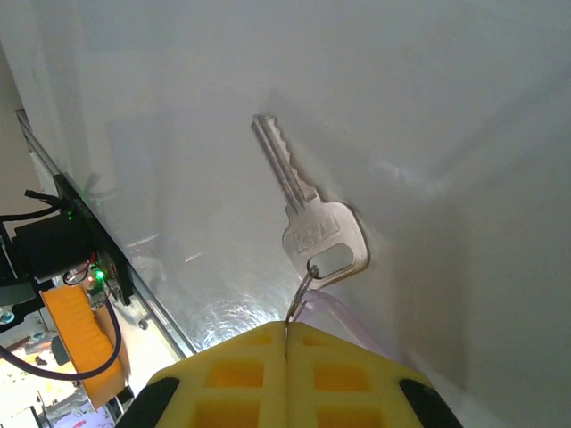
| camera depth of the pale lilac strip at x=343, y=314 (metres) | 0.106 |
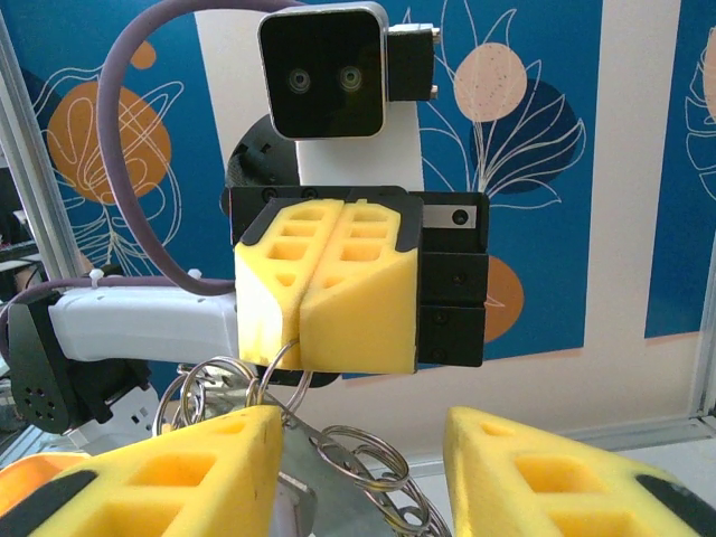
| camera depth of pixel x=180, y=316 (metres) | 0.303 |
